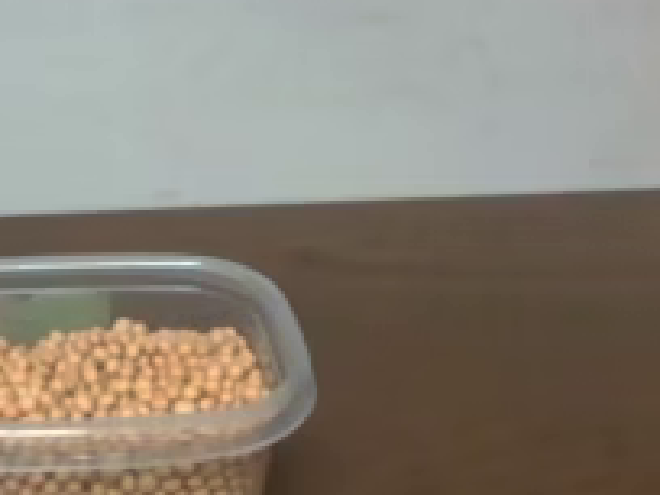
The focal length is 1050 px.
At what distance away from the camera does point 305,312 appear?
1.703 feet

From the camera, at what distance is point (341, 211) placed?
634mm

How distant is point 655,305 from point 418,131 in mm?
174

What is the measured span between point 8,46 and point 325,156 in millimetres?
194

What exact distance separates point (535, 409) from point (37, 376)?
21.4 centimetres

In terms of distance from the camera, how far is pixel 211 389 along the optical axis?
1.126 ft

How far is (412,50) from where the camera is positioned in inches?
24.65

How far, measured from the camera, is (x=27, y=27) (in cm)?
55.8

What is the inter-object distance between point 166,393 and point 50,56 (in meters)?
0.290

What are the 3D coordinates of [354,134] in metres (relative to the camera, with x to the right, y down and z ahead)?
(0.011, -0.065, 0.638)

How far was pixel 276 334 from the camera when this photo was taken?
35.9cm

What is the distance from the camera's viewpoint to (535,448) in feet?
1.405

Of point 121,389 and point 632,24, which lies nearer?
point 121,389

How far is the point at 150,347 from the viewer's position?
0.373 meters

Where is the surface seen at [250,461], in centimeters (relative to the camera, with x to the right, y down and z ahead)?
(-2.4, 6.5, 31.8)

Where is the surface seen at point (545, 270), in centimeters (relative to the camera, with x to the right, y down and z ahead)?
(10.9, 1.4, 58.2)

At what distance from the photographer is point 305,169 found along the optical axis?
25.09 inches

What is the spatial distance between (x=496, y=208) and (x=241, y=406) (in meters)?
0.347

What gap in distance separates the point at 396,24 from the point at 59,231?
0.220m
